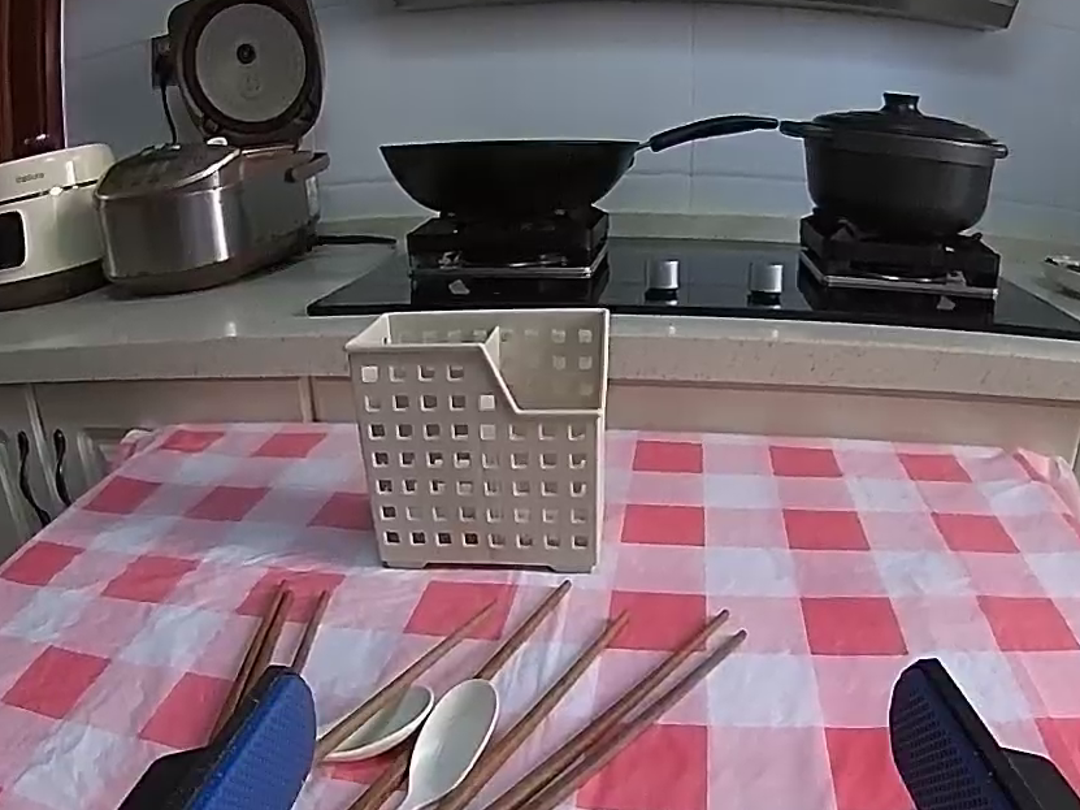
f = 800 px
Say the black pot at (890, 167) is blown rightward. Does it drift toward the middle or the edge of the image? -> the edge
If the centre marker had to be moved to sit on the black pot at (890, 167), should the marker go right or left? -> right
